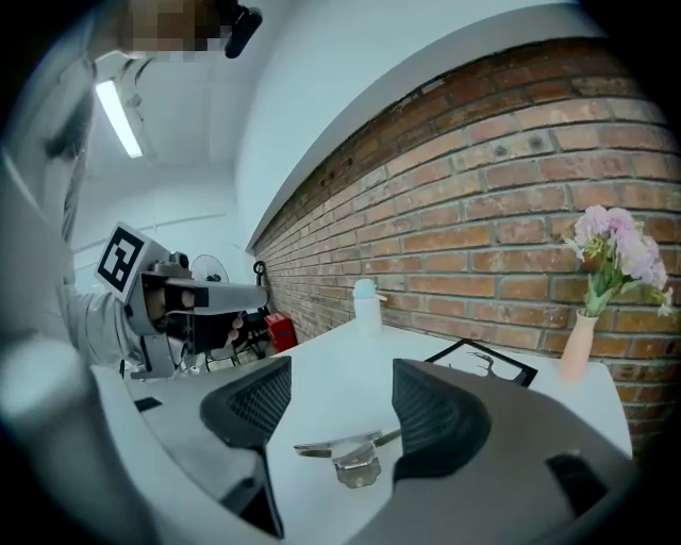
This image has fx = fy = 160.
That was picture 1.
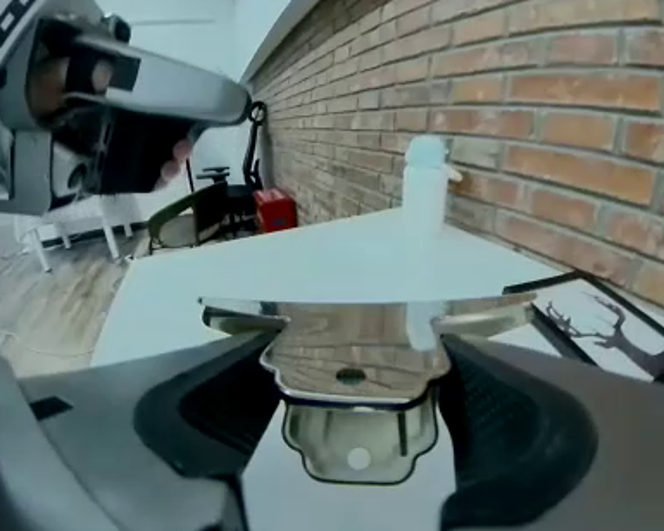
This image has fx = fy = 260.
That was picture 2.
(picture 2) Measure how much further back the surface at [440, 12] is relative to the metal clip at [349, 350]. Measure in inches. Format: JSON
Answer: {"estimate_in": 9.5}
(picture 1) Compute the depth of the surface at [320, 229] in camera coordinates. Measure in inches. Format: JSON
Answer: {"estimate_in": 30.2}
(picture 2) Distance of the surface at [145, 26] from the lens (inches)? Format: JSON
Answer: {"estimate_in": 61.7}
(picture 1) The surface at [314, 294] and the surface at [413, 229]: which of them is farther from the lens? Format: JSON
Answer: {"estimate": "surface at [314, 294]"}
